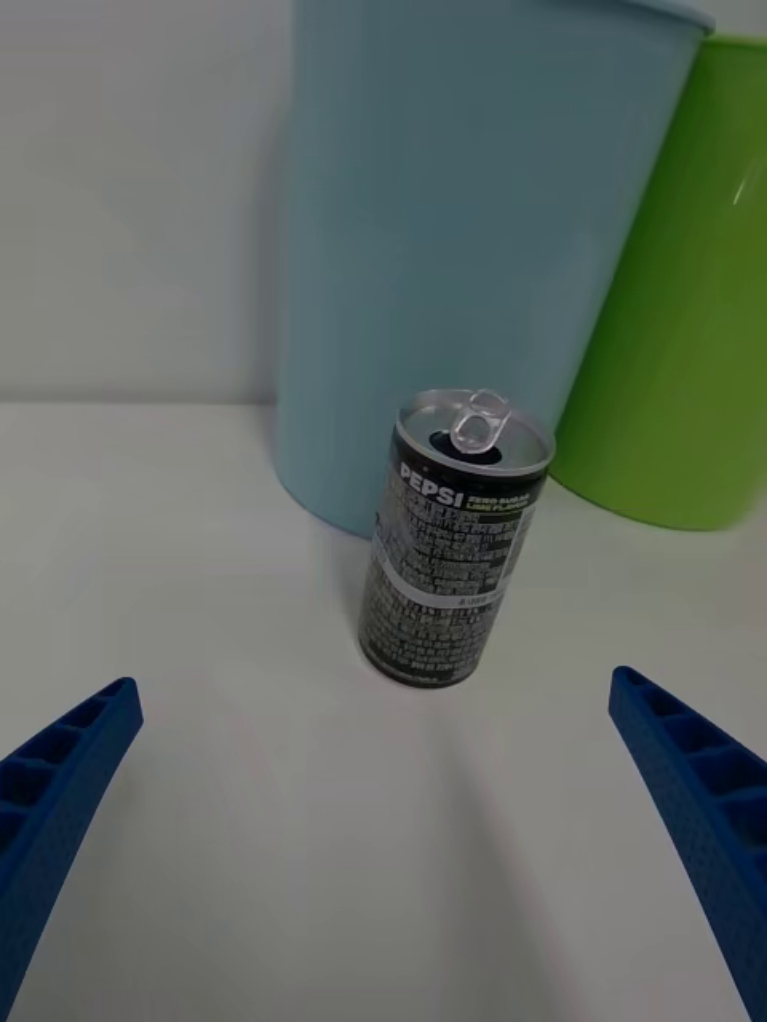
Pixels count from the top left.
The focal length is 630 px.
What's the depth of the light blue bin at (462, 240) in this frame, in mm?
229
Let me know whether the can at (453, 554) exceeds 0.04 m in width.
yes
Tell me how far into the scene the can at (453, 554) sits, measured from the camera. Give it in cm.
20.1
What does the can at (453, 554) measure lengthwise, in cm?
11.3
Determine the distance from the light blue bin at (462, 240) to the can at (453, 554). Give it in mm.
117
